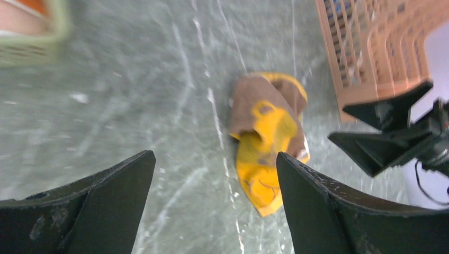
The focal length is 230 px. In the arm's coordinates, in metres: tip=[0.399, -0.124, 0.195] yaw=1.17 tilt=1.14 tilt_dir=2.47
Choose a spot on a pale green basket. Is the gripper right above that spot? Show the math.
Pale green basket: pixel (25, 50)
Where the gripper would land: (150, 162)
Offset right in the picture ≈ -0.133 m
Offset up in the picture ≈ 0.097 m
Picture right, in the arm's axes = (cos(yaw), sin(yaw)) = (cos(1.17), sin(1.17)) = (0.390, 0.921)
Picture up, in the arm's axes = (-sin(yaw), cos(yaw)) = (-0.921, 0.390)
Move = offset right · picture right + offset up · picture up = -0.133 · (0.390, 0.921) + 0.097 · (-0.921, 0.390) = (-0.141, -0.085) m
Goal = tip + move = (0.399, -0.124) + (-0.141, -0.085) = (0.258, -0.209) m
Length of the move = √((-0.141)² + (-0.085)²) = 0.165 m
Lined up (within 0.02 m)? 0.165 ≥ 0.02, so no
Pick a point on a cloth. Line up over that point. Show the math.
Cloth: pixel (270, 95)
Where the gripper would land: (150, 162)
Offset right in the picture ≈ 0.147 m
Offset up in the picture ≈ 0.099 m
Picture right, in the arm's axes = (cos(yaw), sin(yaw)) = (cos(1.17), sin(1.17)) = (0.390, 0.921)
Picture up, in the arm's axes = (-sin(yaw), cos(yaw)) = (-0.921, 0.390)
Move = offset right · picture right + offset up · picture up = 0.147 · (0.390, 0.921) + 0.099 · (-0.921, 0.390) = (-0.034, 0.174) m
Goal = tip + move = (0.399, -0.124) + (-0.034, 0.174) = (0.365, 0.050) m
Length of the move = √((-0.034)² + 0.174²) = 0.177 m
Already lined up (within 0.02 m)? 0.177 ≥ 0.02, so no
